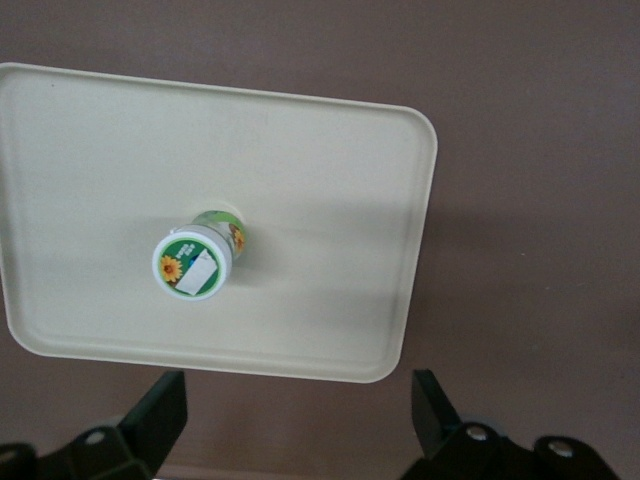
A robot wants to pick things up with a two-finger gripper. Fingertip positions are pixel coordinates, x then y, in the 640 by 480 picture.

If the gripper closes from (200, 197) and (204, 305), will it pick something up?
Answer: Yes

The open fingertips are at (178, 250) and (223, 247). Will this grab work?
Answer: No

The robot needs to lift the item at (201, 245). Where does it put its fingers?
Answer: [[164, 221], [238, 284]]

